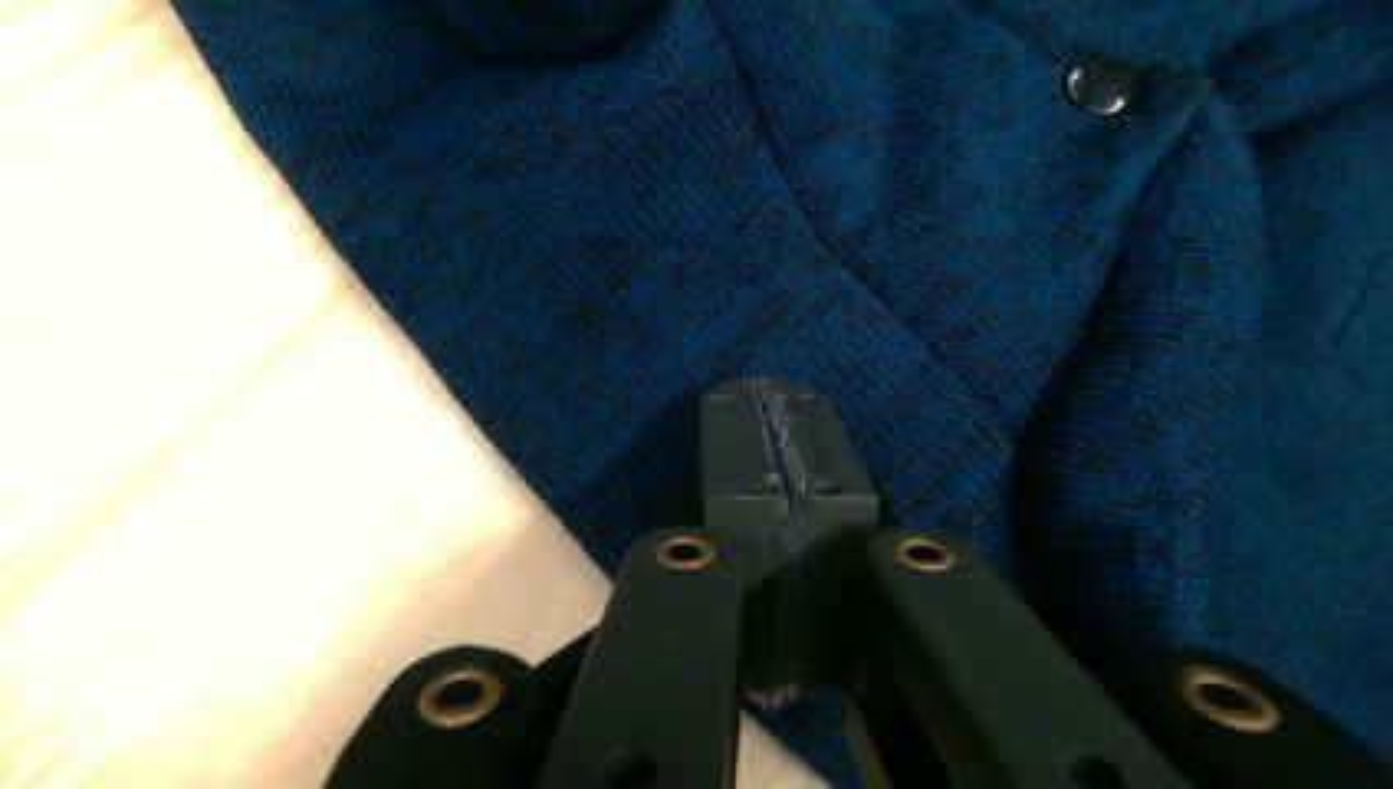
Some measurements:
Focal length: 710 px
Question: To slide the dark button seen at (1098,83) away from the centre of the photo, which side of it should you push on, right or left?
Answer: left

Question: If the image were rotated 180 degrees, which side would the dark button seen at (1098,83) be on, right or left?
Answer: left

